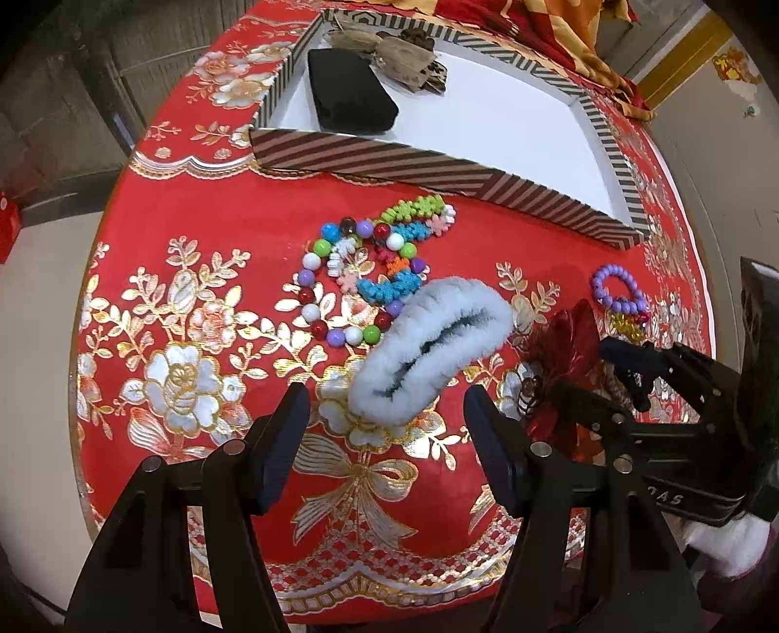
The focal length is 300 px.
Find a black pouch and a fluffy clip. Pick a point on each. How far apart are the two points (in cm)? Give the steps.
Black pouch: pixel (353, 102), depth ≈ 15.3 cm
Fluffy clip: pixel (455, 322), depth ≈ 12.5 cm
Gap across the image ≈ 14.7 cm
Depth gap = 15.3 - 12.5 = 2.8 cm
Distance = √(gap across the image² + depth gap²) = √(14.7² + 2.8²) = 15.0 cm
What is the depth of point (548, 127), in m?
0.238
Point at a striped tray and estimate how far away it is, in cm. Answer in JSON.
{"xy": [277, 148], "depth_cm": 14.7}
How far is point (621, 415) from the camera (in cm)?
10.9
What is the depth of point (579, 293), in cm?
19.8
